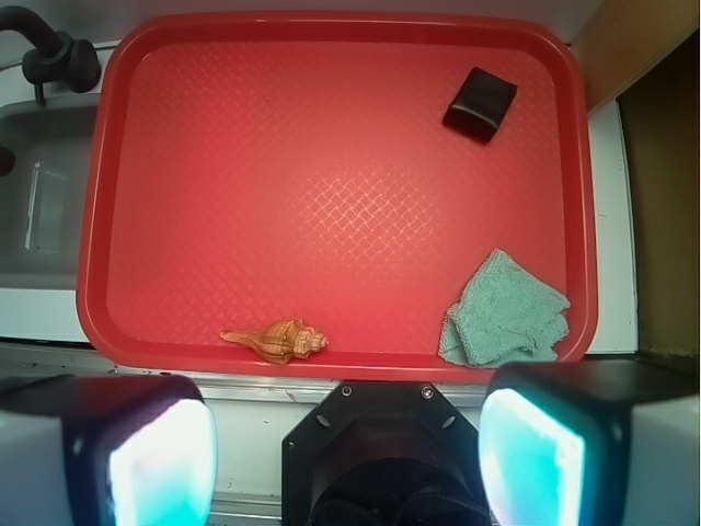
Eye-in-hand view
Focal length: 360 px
Query: Find the depth of the cloth at (504, 312). Measure in inches. Just the number.
Result: 10.9
Query: Let me know the depth of the black square block at (481, 104). Measure in inches. Just the number.
Result: 11.5
Query: What's the depth to the tan seashell at (279, 341), in inches? Just the number.
Result: 10.6
Query: Estimate how far from the lens the point at (380, 158) is. Measure in inches. Just the number.
Result: 12.1
Query: What's the distance to the point at (387, 191) from the camera position, in inches? Just the number.
Result: 12.0
Query: Give me the depth of the point at (391, 86). Measure in inches. Just the number.
Result: 12.4
Query: please estimate depth for the point at (631, 240)
Measure in inches. Just the number.
Result: 11.7
Query: Quick one: depth of the point at (583, 347), in inches? Just the number.
Result: 10.6
